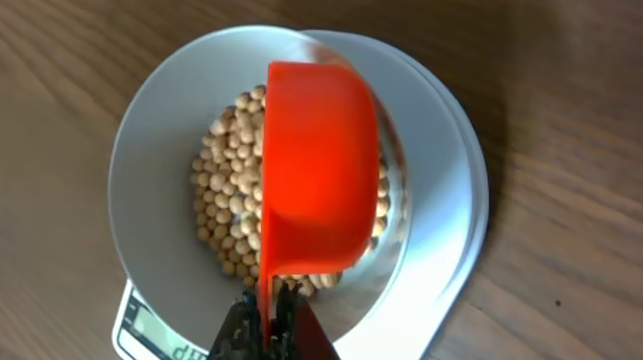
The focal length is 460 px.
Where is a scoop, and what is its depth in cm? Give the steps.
Location: (321, 174)
Endpoints: (262, 192), (376, 197)
Span in the image = √((376 - 262)² + (197 - 192)²) = 114 px
Physical span ≈ 2.6 cm
Depth = focal length × physical span / span in the image = 460 × 2.6 / 114 = 10.5 cm
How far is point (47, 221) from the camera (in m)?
0.330
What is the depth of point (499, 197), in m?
0.201
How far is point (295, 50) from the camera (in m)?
0.159
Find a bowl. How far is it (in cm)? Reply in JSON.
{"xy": [147, 161], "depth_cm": 20.0}
